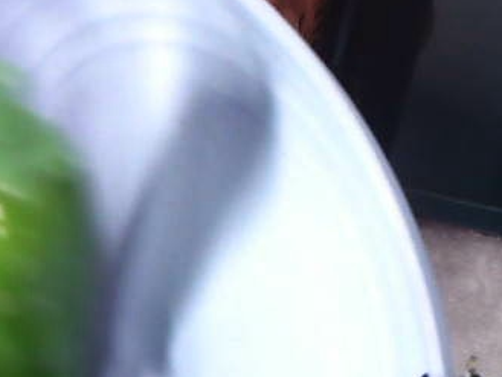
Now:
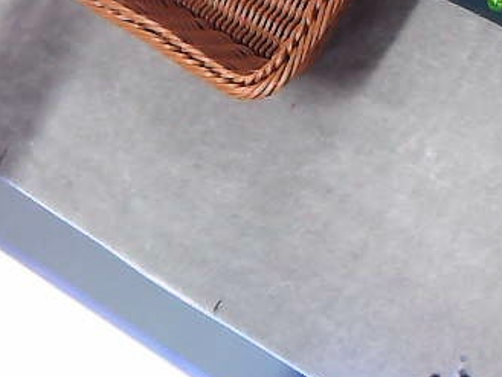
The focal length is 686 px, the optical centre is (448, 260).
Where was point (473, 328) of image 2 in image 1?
out of view
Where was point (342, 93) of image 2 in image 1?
hidden
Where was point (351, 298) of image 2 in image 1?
out of view
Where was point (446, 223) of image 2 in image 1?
out of view
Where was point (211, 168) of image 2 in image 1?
out of view
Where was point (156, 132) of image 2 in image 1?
out of view
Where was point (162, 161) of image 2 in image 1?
out of view
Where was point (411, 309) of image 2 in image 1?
out of view
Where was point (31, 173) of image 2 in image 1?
out of view
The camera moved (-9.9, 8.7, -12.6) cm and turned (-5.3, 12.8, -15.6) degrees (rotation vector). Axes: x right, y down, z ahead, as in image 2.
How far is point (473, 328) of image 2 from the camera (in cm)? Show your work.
In image 1: out of view, so can't triangulate
Depth ≈ 40.4 cm
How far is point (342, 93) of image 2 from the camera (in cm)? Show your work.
In image 1: hidden, so can't triangulate
Depth ≈ 45.0 cm
